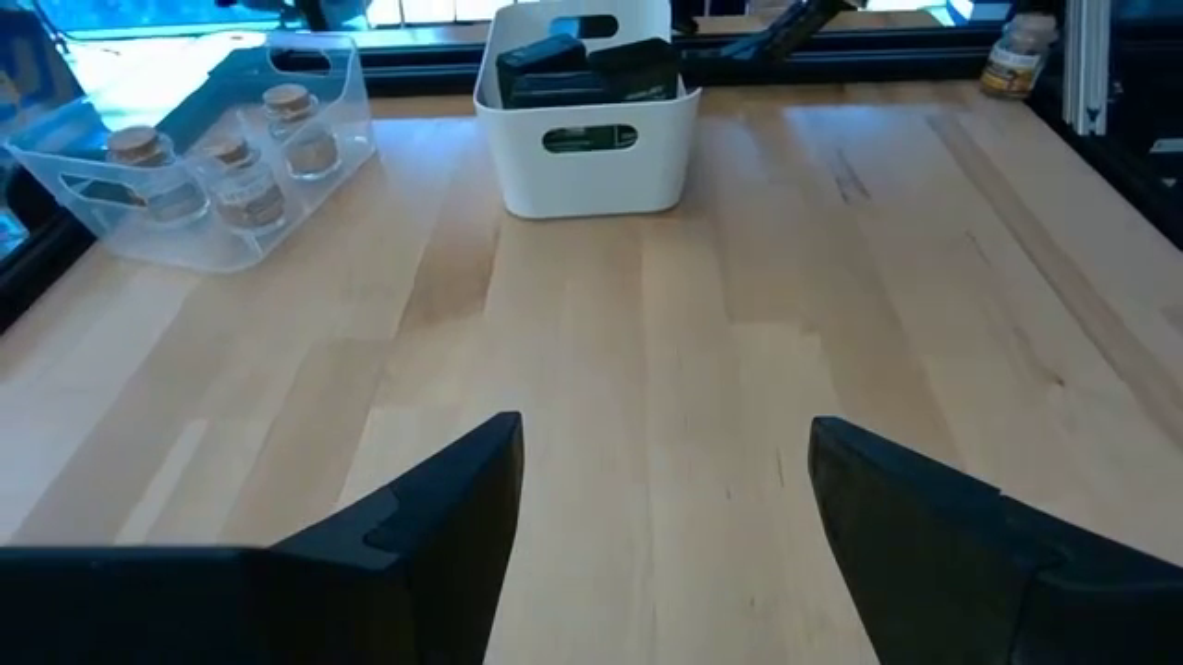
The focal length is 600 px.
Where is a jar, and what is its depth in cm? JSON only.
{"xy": [302, 132], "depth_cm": 40.8}
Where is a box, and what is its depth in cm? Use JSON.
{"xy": [195, 95], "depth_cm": 50.7}
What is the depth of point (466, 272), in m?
0.373
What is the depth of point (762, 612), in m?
0.225
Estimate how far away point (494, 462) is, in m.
0.085
